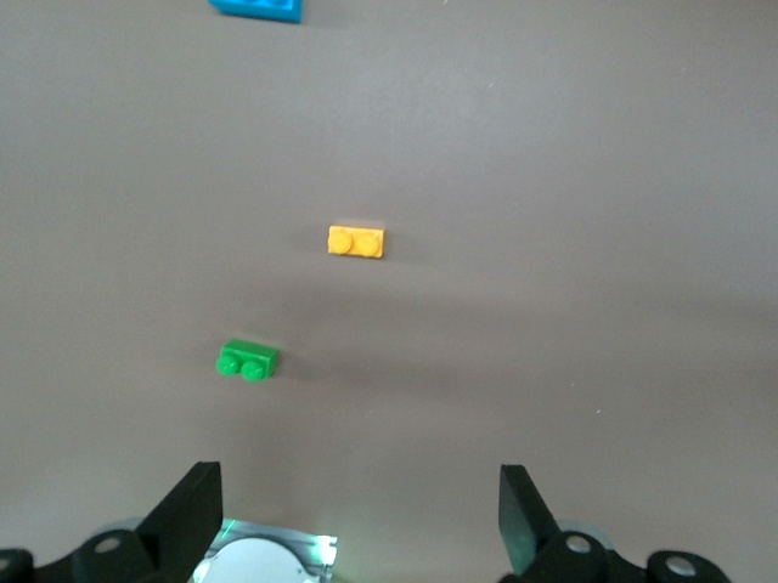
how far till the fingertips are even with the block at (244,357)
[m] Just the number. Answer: 0.412
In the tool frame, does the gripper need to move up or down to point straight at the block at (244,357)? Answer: down
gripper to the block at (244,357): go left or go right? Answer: left
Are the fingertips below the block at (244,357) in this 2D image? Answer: yes
